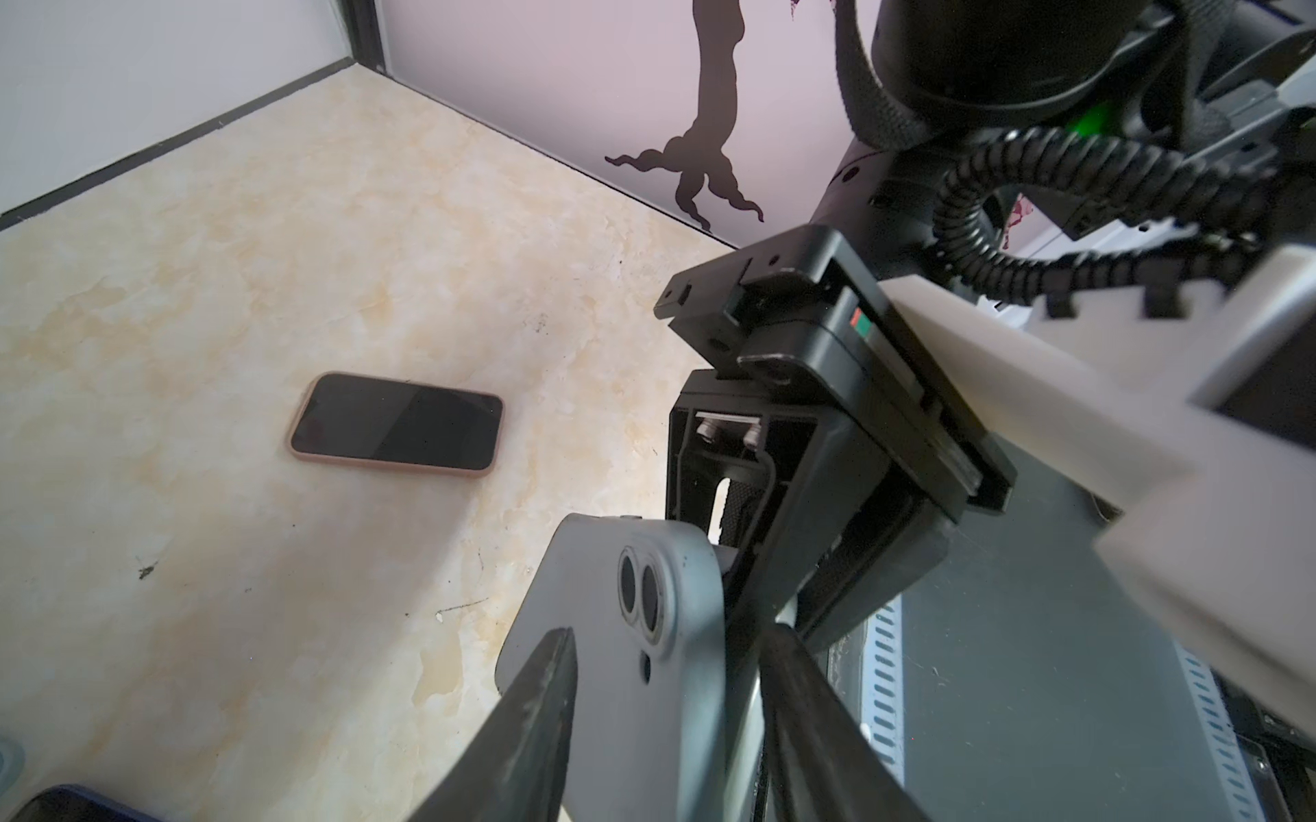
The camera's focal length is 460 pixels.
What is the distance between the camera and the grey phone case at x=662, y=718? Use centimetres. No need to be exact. Maybe 10 cm.
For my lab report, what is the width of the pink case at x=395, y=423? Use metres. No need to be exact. Roughly 0.07 m.
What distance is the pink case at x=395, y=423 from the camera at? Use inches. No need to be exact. Maybe 15 in.
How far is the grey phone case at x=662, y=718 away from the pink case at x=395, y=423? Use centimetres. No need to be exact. Just about 36 cm.
